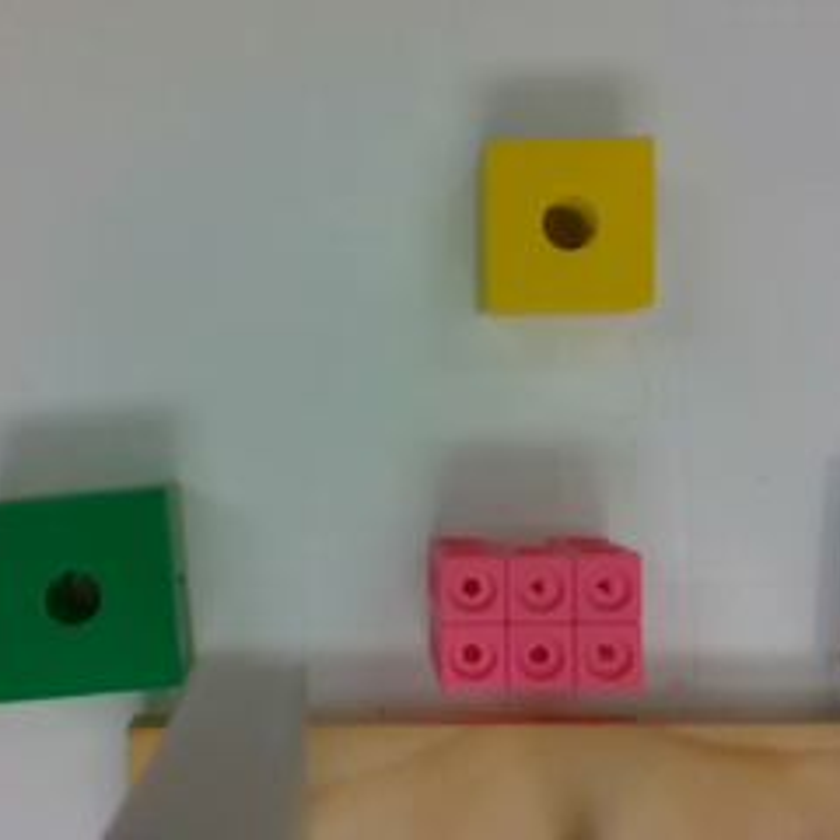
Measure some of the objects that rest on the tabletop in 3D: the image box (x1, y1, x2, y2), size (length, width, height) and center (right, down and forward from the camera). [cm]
- pink cube block: [430, 539, 508, 623], [2.1, 2.0, 3.6], [1.3, 4.7, 33.2] cm
- yellow cube: [480, 136, 654, 315], [5.1, 5.0, 2.8], [4.2, -5.8, 33.5] cm

